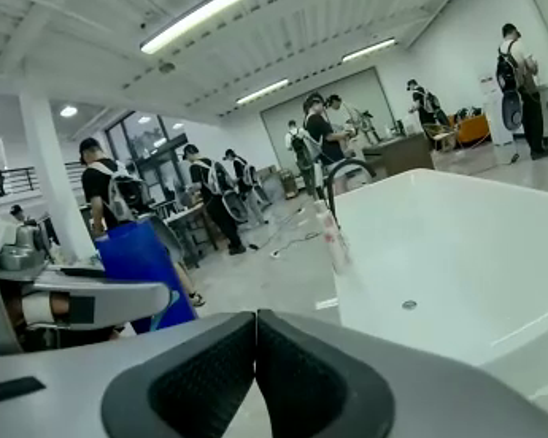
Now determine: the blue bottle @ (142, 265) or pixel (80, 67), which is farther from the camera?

pixel (80, 67)

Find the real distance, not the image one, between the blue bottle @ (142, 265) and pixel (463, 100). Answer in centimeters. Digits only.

604

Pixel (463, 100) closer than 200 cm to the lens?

no

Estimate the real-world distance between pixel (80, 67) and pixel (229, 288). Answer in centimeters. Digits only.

306

